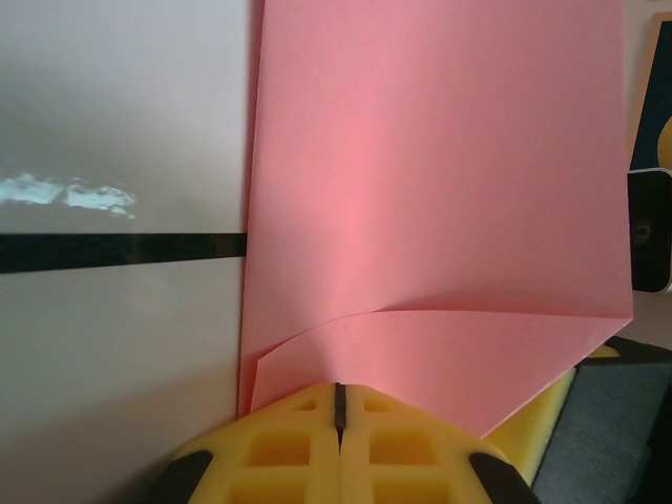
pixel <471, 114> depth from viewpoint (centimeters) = 9.1
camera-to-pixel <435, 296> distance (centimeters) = 9.4
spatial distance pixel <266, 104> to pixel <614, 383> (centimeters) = 10.6
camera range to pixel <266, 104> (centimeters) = 6.8
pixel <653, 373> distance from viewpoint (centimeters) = 11.1
